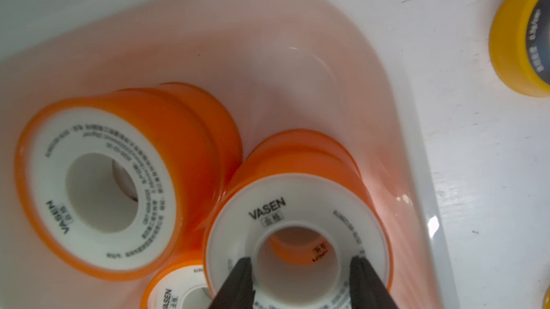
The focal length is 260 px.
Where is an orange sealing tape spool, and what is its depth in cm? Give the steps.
Location: (111, 148)
Opposite edges: (116, 92), (146, 275)
Size in the image = sqrt((146 - 116)**2 + (275 - 92)**2) = 185 px
Physical size ~ 6.9 cm
Depth = focal length * physical size / size in the image = 260 * 6.9 / 185 = 9.7 cm
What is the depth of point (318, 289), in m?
0.10
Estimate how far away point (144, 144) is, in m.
0.09
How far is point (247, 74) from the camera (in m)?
0.14
